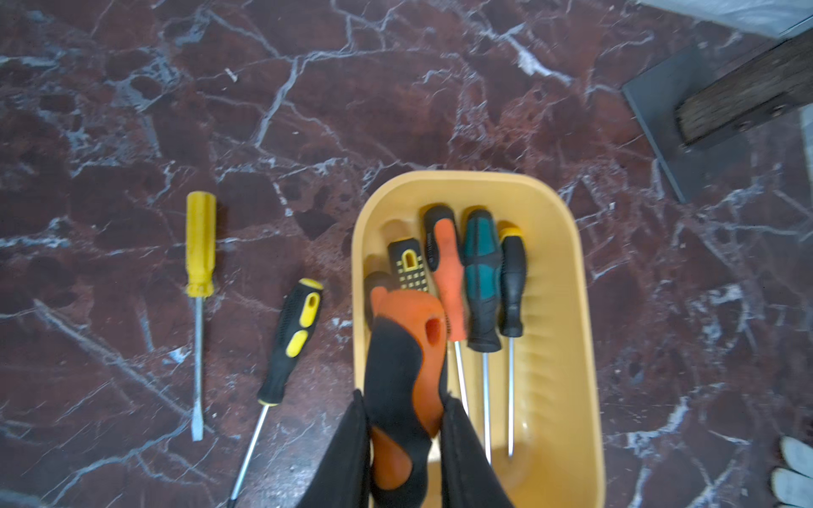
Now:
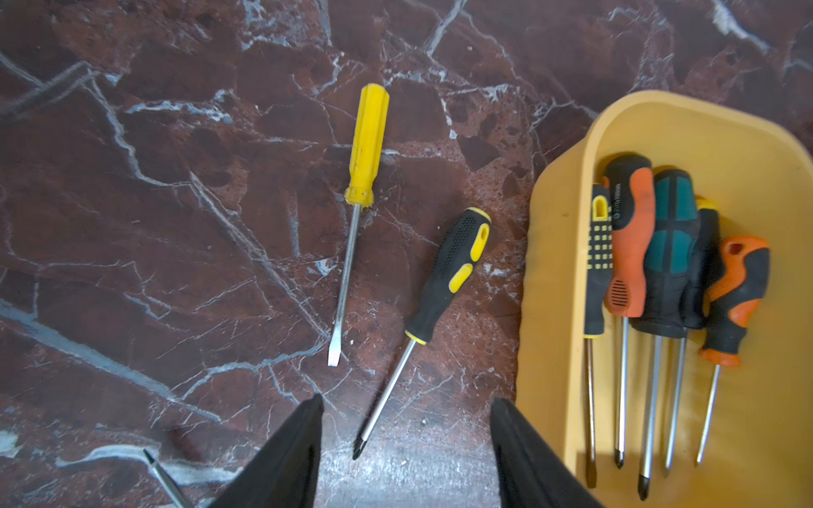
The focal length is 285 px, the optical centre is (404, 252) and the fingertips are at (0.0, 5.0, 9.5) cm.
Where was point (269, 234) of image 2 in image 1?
[121, 338]
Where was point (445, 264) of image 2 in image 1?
[281, 334]
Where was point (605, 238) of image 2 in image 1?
[418, 283]
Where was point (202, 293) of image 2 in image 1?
[61, 405]
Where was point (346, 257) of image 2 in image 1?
[196, 344]
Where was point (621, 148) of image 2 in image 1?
[429, 201]
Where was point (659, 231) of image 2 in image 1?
[469, 266]
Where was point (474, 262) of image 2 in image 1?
[307, 327]
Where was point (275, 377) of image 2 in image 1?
[143, 463]
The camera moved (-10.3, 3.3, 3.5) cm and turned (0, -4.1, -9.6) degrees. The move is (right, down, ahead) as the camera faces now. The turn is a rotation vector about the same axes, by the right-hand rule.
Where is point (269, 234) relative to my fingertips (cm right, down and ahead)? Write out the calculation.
In image 1: (121, 338)
Lens distortion: small
Without the rotation = (121, 338) rotated by (0, 4.1, 9.6) degrees = (149, 289)
Parallax in x = 149 - 269 = -120 px
Pixels from centre = 149 - 404 = -255 px
Depth = (focal length * move right - pixels from centre * move ahead) / parallax = (285 * (-10.3) - (-255) * 3.5) / (-120) = (-2935.5 - (-892.5)) / (-120) = -2043 / (-120) = 17.0 cm
Right of the camera = (x - centre x) * depth / focal length = (269 - 404) * 17.0 / 285 = -8.1 cm
Down from the camera = (y - centre y) * depth / focal length = (234 - 252) * 17.0 / 285 = -1.1 cm
From the fingertips = (right, down, depth) - fingertips = (-8.1, -1.1, 17.0) - (0.0, 5.0, 9.5) = (-8.1, -6.1, 7.5) cm
Between the fingers? no
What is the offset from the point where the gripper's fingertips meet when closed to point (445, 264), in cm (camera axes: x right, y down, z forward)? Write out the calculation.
In image 1: (281, 334)
Lens distortion: small
Without the rotation = (281, 334) rotated by (0, 4.1, 9.6) degrees = (293, 312)
Parallax in x = 293 - 445 = -152 px
Pixels from centre = 293 - 404 = -111 px
Depth = (focal length * move right - pixels from centre * move ahead) / parallax = (285 * (-10.3) - (-111) * 3.5) / (-152) = (-2935.5 - (-388.5)) / (-152) = -2547 / (-152) = 16.8 cm
Right of the camera = (x - centre x) * depth / focal length = (445 - 404) * 16.8 / 285 = 2.4 cm
Down from the camera = (y - centre y) * depth / focal length = (264 - 252) * 16.8 / 285 = 0.7 cm
From the fingertips = (right, down, depth) - fingertips = (2.4, 0.7, 16.8) - (0.0, 5.0, 9.5) = (2.4, -4.3, 7.3) cm
Between the fingers? no
